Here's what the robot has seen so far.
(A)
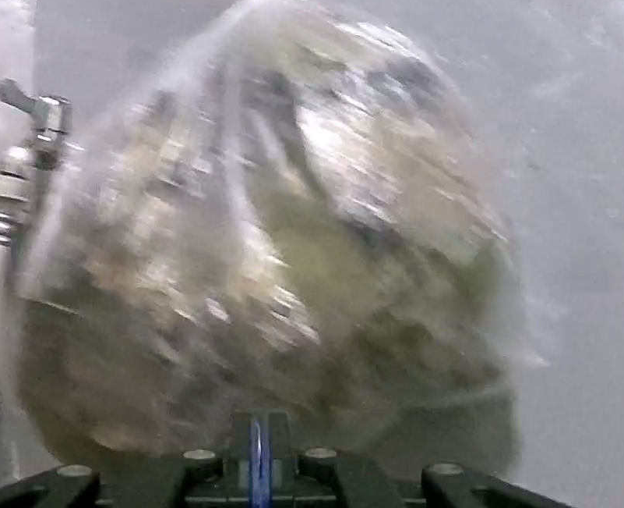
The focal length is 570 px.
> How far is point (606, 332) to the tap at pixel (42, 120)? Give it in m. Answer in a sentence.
The actual distance between point (606, 332) and the tap at pixel (42, 120) is close to 0.414 m.
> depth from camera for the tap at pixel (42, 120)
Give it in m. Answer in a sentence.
From the viewpoint of this photo, the tap at pixel (42, 120) is 0.407 m away.
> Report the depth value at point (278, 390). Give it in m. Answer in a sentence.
The distance between the lens and point (278, 390) is 0.225 m.
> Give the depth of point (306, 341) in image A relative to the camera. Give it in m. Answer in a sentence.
The picture puts point (306, 341) in image A at a depth of 0.217 m.
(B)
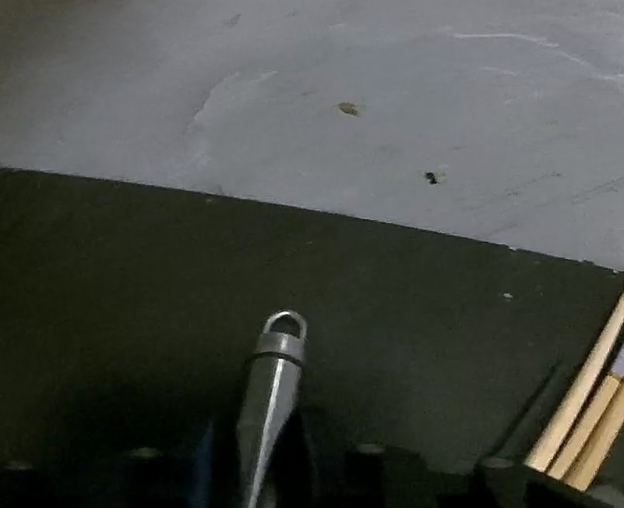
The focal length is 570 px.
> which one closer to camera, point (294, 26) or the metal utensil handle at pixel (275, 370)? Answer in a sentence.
Comparing point (294, 26) and the metal utensil handle at pixel (275, 370), the smaller distance from the camera belongs to the metal utensil handle at pixel (275, 370).
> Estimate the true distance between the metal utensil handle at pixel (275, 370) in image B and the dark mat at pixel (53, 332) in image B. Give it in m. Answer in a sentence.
The straight-line distance between the metal utensil handle at pixel (275, 370) in image B and the dark mat at pixel (53, 332) in image B is 0.111 m.
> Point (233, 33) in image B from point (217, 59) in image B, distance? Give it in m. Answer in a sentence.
Point (233, 33) in image B and point (217, 59) in image B are 0.012 m apart.
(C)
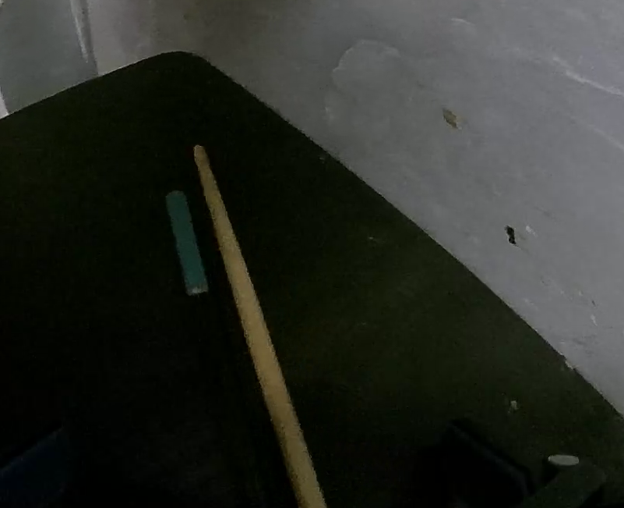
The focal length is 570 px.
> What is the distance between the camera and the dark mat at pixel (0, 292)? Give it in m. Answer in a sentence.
In this image, the depth of the dark mat at pixel (0, 292) is roughly 0.189 m.
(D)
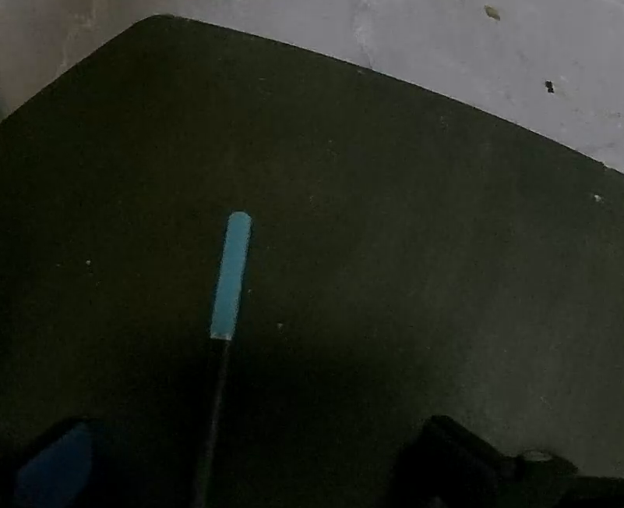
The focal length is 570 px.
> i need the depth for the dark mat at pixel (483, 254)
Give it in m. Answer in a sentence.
The picture puts the dark mat at pixel (483, 254) at a depth of 0.209 m.
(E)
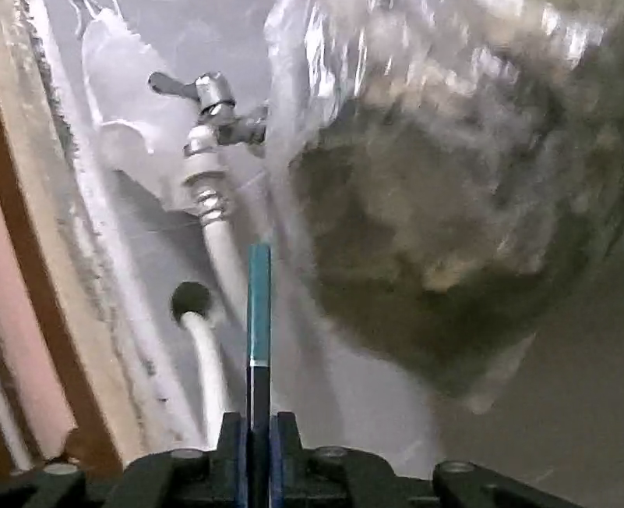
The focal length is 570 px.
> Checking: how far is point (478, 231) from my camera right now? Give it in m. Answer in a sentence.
Point (478, 231) sits 0.221 m from the camera.
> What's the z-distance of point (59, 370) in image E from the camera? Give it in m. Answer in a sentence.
The picture puts point (59, 370) in image E at a depth of 0.578 m.
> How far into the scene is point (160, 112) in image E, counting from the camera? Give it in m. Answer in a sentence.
The estimated depth of point (160, 112) in image E from the camera is 0.451 m.
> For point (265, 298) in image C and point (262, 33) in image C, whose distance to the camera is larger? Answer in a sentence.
Of point (265, 298) in image C and point (262, 33) in image C, the one with the larger depth is point (262, 33) in image C.
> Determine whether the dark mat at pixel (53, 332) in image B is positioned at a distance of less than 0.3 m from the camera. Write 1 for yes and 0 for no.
1
